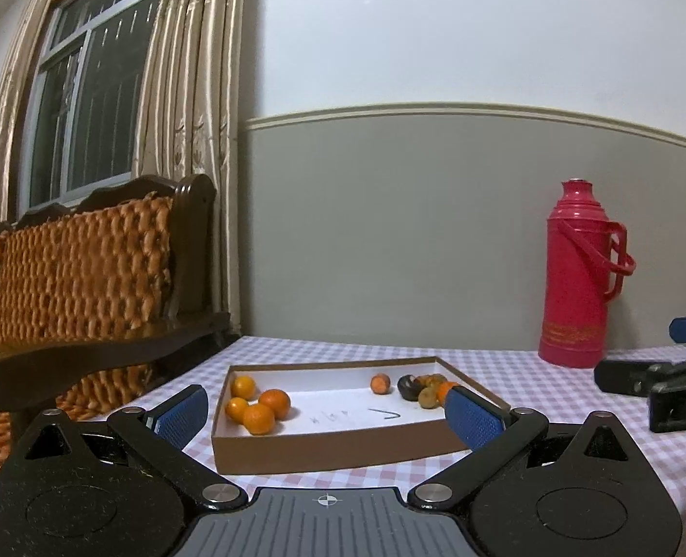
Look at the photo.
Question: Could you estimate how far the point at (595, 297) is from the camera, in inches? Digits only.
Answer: 22.7

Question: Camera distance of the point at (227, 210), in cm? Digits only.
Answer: 84.8

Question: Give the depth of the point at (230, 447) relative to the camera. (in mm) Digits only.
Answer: 307

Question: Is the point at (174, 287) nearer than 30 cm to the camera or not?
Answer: No.

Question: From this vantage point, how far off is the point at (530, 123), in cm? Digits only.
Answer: 72.3

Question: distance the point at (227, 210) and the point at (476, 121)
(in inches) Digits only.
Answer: 24.9

